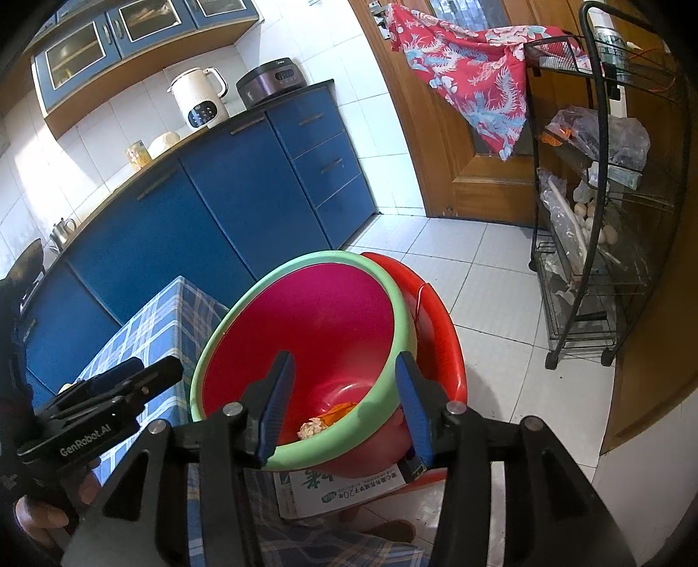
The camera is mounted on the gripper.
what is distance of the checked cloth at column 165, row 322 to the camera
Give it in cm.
34.0 cm
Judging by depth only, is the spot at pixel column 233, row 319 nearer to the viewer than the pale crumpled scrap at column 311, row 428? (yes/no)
yes
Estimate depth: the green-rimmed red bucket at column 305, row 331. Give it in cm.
38.5 cm
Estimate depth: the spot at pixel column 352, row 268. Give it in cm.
30.1 cm
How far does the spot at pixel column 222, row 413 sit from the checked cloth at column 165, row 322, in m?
0.362 m
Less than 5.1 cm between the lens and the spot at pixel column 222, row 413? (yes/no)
no
